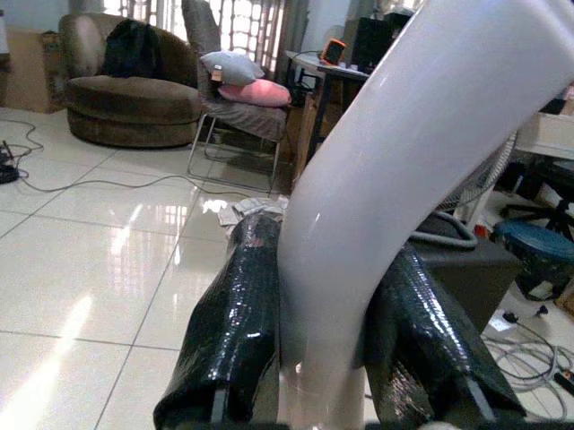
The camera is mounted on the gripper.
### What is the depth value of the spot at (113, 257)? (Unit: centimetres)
I'd say 112.7 centimetres.

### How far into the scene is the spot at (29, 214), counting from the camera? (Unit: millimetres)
Estimated at 1250 millimetres.

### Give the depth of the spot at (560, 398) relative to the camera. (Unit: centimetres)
Depth: 95.0 centimetres.

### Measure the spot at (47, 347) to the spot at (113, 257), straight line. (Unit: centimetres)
~35.0 centimetres

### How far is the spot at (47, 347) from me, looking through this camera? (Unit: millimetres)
Estimated at 817 millimetres.

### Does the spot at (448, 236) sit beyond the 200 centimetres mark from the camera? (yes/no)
no

